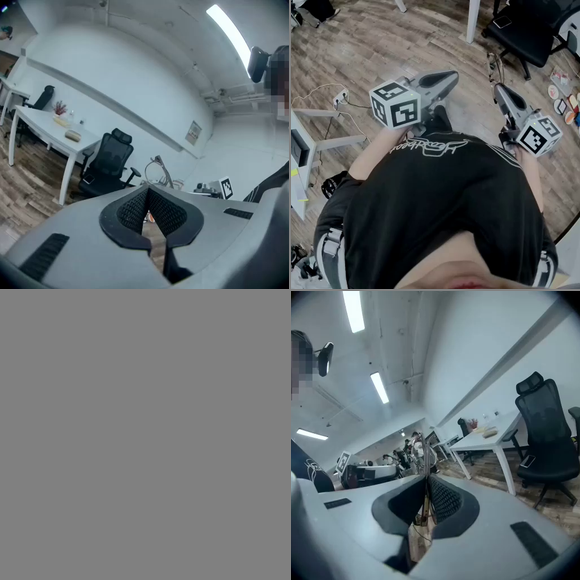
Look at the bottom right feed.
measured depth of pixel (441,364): 164 centimeters
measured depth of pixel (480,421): 181 centimeters
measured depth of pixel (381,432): 318 centimeters
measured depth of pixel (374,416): 316 centimeters
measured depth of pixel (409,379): 230 centimeters
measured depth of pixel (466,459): 237 centimeters
